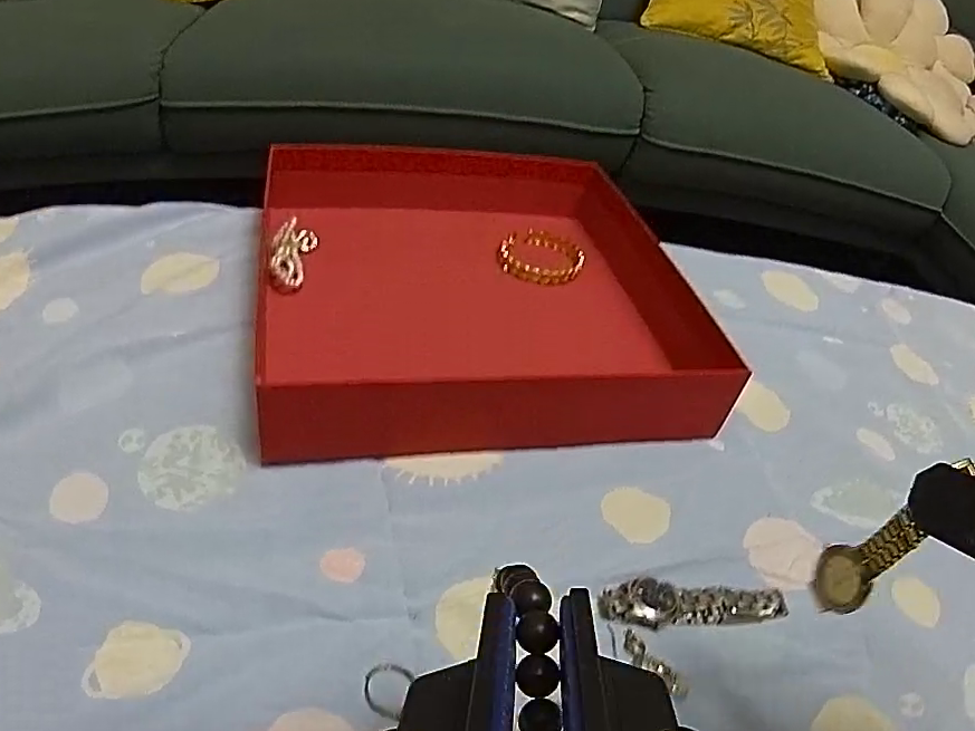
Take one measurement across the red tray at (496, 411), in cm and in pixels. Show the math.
Physical size: about 25.4 cm
Edge pixels: (256, 306), (688, 283)
Size in pixels = sqrt((688 - 256)^2 + (306 - 283)^2) = 433 px
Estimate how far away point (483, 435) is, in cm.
32.1
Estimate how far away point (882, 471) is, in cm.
39.8
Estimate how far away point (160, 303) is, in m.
0.350
